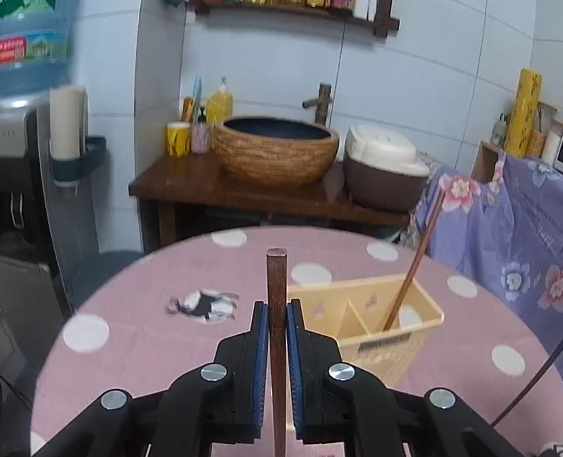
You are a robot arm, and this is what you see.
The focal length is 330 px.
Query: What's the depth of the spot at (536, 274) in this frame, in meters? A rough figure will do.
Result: 0.78 meters
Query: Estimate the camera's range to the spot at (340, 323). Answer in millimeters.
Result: 316 millimeters
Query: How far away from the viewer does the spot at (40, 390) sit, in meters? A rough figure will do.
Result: 0.27 meters
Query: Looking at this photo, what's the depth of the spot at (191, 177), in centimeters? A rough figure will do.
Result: 90 centimeters
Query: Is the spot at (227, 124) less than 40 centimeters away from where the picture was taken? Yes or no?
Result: no
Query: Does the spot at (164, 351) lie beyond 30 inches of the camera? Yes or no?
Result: no
